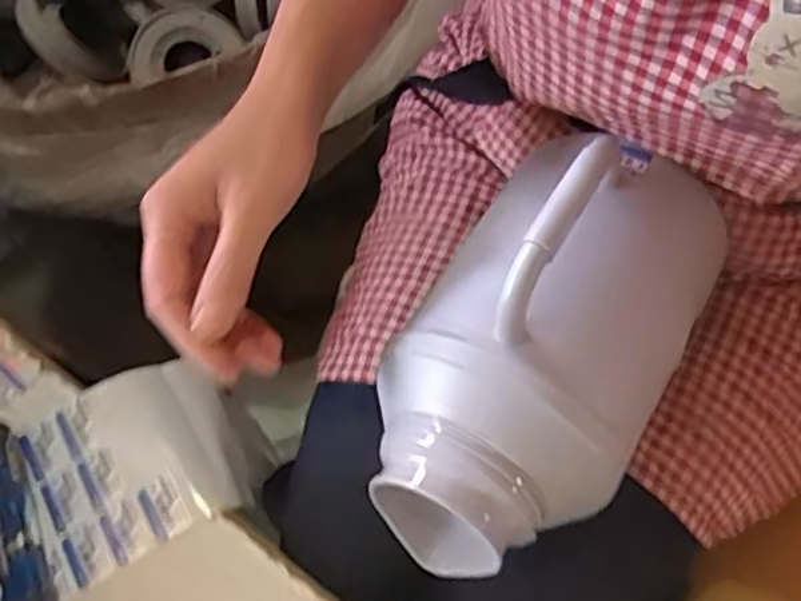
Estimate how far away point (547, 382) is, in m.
0.324
